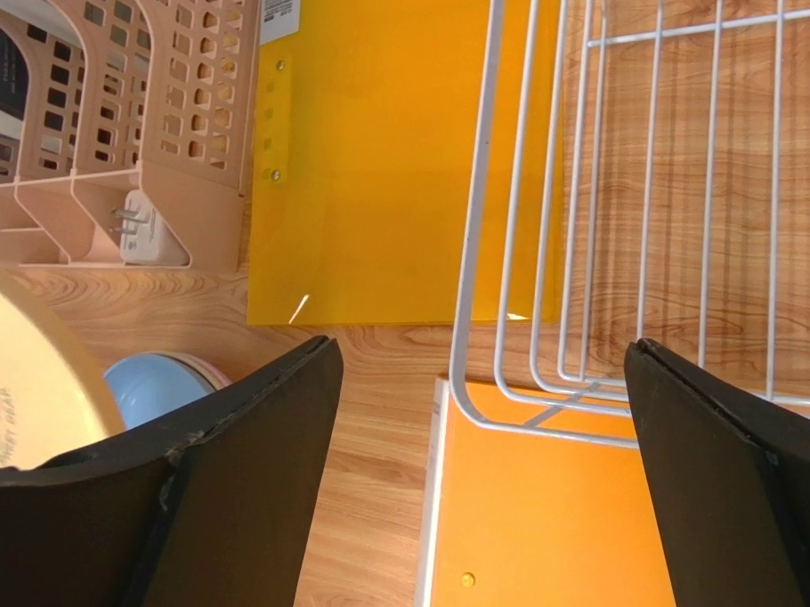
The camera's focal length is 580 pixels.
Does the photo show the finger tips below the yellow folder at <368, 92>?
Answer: Yes
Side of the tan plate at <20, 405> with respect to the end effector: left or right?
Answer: Left
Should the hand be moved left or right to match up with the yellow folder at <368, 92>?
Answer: Left
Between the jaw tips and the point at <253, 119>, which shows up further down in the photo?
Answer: The jaw tips
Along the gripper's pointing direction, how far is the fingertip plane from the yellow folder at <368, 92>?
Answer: 284 millimetres
